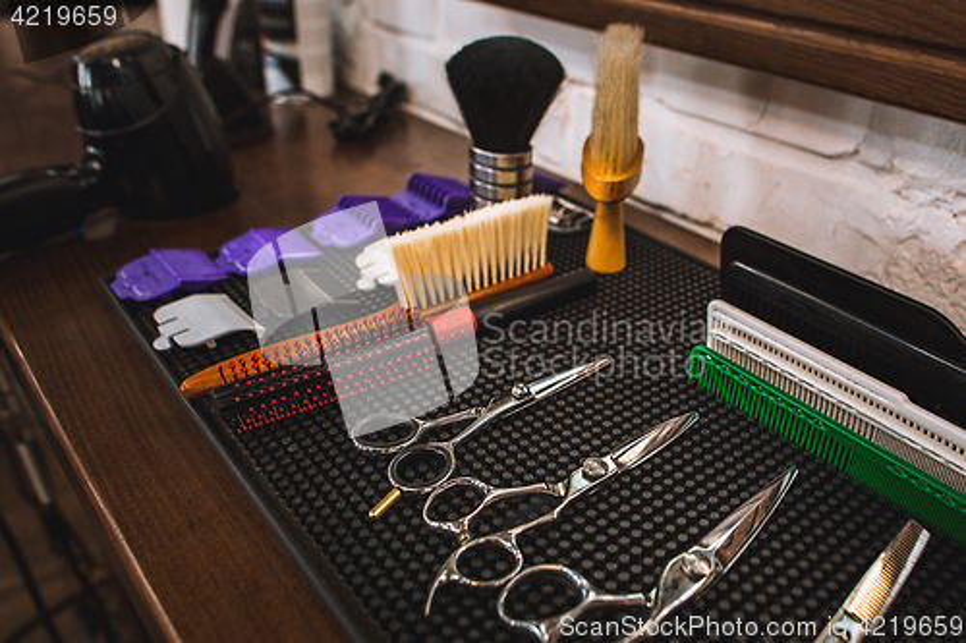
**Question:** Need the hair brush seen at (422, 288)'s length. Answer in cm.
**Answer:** Roughly 23.0 centimeters at its longest.

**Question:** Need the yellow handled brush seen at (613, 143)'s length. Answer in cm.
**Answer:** Roughly 14.1 centimeters at its longest.

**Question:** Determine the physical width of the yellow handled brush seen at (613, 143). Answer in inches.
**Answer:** About 1.3 inches.

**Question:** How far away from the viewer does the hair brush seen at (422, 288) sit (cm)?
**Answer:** 51.8 centimeters.

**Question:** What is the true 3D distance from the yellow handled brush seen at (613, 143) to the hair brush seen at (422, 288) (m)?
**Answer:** Roughly 0.137 meters in a straight line.

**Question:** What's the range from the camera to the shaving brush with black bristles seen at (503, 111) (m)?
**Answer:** I'd say 0.547 meters.

